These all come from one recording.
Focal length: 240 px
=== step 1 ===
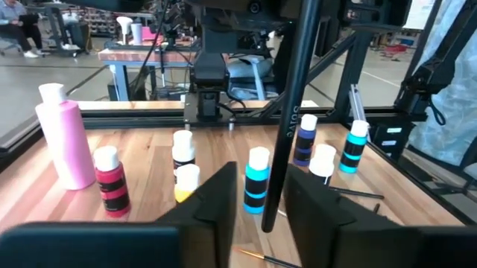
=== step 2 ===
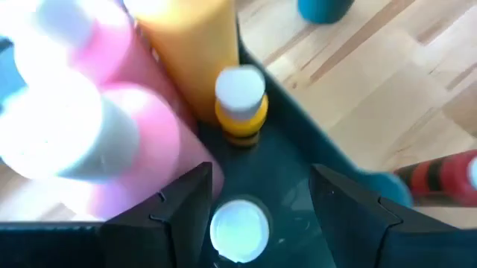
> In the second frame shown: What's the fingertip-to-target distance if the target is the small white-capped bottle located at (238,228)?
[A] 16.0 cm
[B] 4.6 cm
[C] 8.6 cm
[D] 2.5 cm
D
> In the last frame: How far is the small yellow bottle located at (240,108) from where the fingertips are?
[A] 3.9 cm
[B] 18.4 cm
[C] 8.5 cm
A
